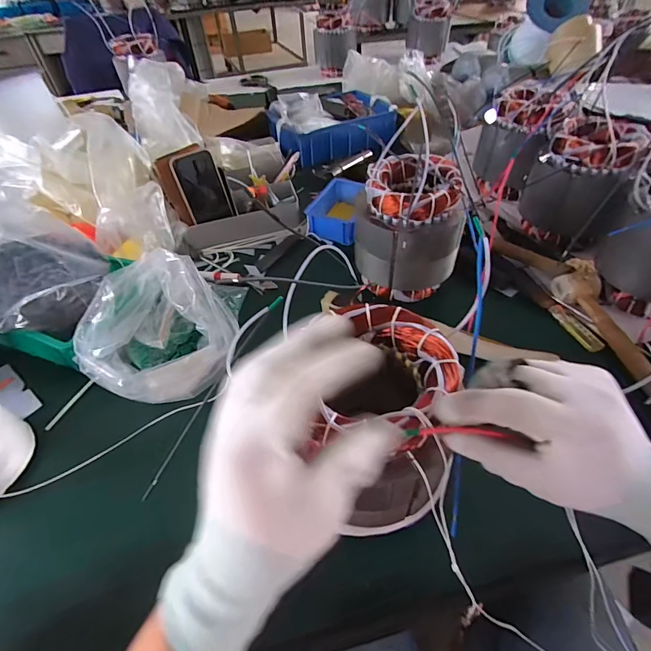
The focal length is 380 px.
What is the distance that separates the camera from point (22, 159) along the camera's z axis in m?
0.396

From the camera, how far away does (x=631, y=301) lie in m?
0.554

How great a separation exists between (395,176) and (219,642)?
559 mm

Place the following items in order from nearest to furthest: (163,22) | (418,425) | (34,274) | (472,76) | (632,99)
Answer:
1. (418,425)
2. (34,274)
3. (632,99)
4. (472,76)
5. (163,22)

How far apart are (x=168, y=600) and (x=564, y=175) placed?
74.0cm

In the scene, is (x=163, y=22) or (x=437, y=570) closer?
(x=437, y=570)

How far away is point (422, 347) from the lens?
303mm

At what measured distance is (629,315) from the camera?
560 millimetres

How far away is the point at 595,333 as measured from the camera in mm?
528

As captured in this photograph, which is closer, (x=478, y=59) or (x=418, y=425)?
(x=418, y=425)

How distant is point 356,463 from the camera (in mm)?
192

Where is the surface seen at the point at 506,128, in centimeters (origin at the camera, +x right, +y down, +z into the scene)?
(35.2, -38.5, 73.9)

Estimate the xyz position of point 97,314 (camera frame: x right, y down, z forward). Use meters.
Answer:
(-0.292, -0.014, 0.486)

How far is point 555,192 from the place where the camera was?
0.645 m

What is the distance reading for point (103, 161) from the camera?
64.9 cm

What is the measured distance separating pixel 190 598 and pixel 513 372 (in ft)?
0.720

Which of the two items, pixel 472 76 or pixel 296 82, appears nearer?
pixel 472 76

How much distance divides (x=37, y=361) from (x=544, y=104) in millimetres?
932

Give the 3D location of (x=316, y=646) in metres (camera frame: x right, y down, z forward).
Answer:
(-0.008, 0.275, 0.325)

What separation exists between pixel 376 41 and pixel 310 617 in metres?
2.137

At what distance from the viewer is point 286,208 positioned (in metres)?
0.735

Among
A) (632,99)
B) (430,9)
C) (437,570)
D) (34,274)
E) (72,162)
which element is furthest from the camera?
(430,9)

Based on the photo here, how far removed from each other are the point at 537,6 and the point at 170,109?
3.291 feet
